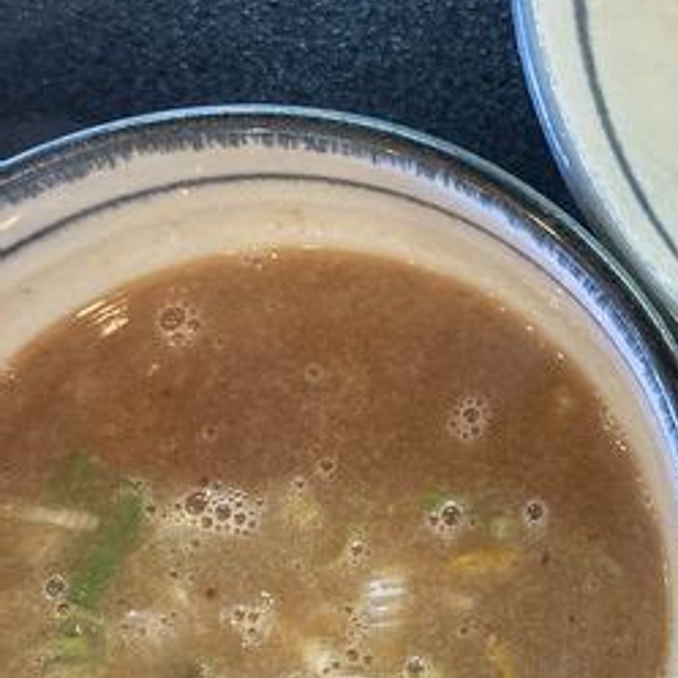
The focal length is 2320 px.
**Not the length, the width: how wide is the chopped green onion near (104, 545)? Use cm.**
0.7 centimeters

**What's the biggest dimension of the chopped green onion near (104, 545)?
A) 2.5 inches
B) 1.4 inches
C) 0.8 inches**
C) 0.8 inches

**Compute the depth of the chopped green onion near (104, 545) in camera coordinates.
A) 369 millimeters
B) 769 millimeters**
A) 369 millimeters

